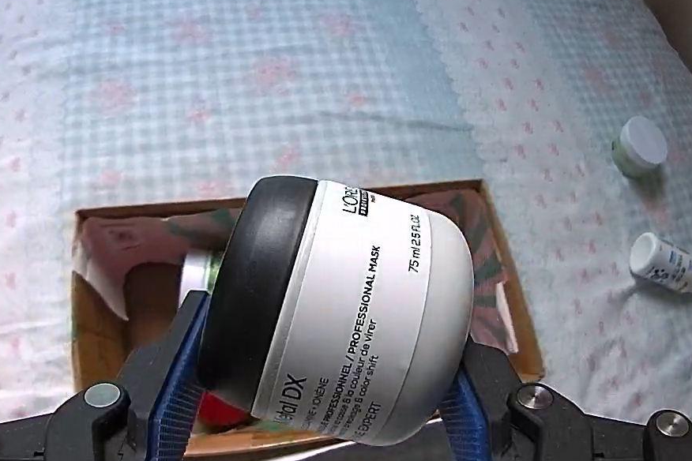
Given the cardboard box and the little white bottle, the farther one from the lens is the little white bottle.
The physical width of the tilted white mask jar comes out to 48mm.
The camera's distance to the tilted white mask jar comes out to 81mm.
